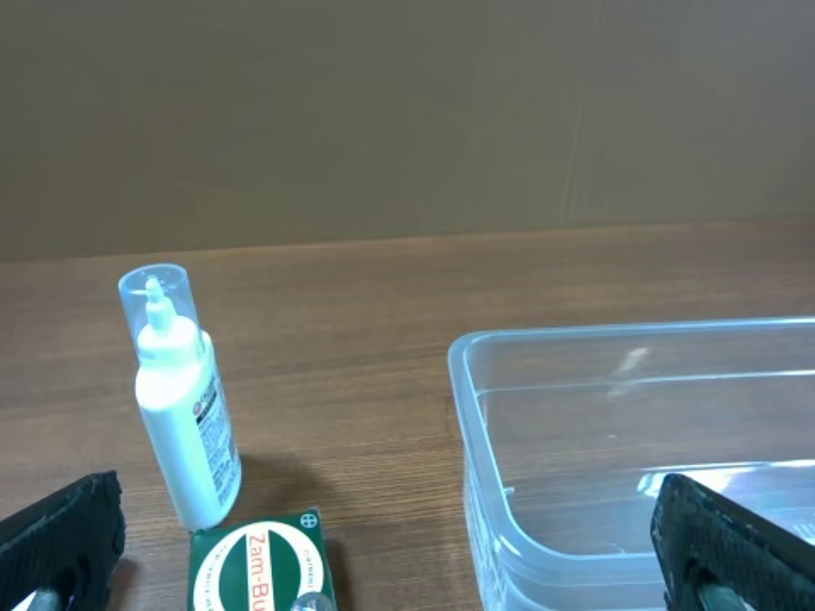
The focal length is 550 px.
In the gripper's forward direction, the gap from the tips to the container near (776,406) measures 178 mm.
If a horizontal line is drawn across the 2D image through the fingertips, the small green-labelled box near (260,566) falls below it.
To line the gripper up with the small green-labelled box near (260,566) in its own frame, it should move 58 mm to the left and 137 mm down.
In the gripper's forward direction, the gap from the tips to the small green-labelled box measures 96 mm.
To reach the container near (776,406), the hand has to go right.
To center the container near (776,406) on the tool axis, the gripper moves 214 mm to the right and 111 mm down.
